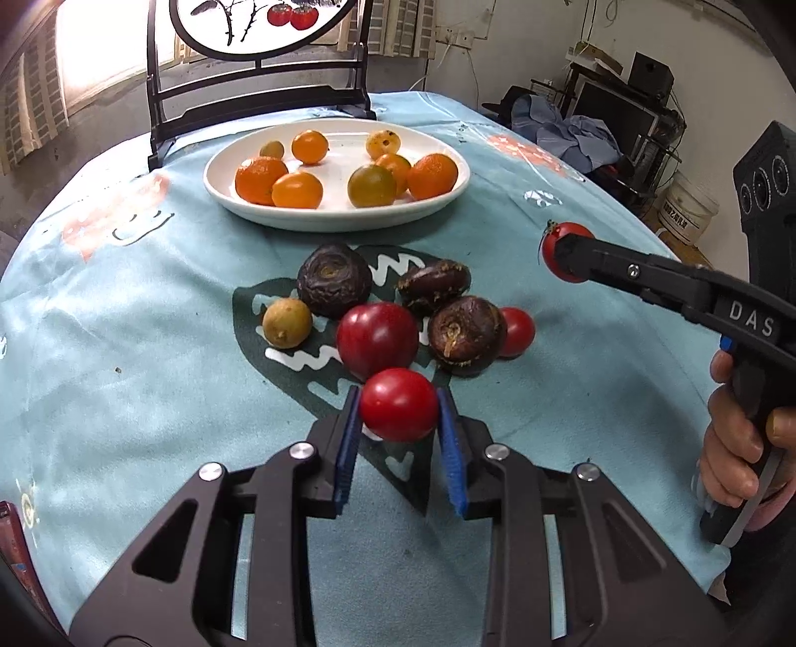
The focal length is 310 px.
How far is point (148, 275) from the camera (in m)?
0.171
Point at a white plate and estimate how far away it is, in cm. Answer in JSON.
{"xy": [344, 212], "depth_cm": 18.1}
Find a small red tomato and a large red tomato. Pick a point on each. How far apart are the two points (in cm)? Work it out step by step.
Small red tomato: pixel (517, 330), depth ≈ 16.1 cm
Large red tomato: pixel (377, 340), depth ≈ 13.4 cm
Offset in the image plane ≈ 7.5 cm
Depth offset = 16.1 − 13.4 = 2.7 cm
Straight-line distance = √(offset in the image plane² + depth offset²) = √(7.5² + 2.7²) = 8.0 cm
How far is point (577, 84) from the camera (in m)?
1.007
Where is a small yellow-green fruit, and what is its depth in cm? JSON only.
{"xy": [287, 322], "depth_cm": 14.5}
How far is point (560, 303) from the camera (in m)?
0.206
